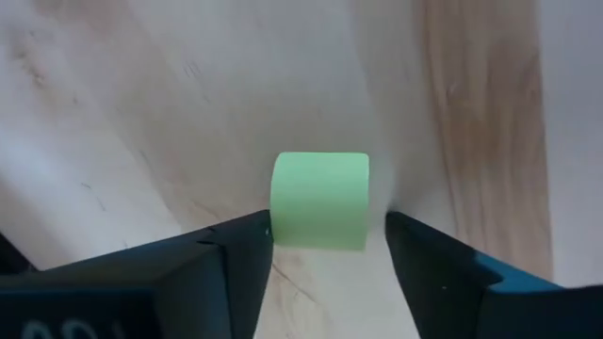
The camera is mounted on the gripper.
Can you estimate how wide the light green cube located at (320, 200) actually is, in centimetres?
2.8 cm.
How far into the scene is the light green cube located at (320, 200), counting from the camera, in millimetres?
86 mm.
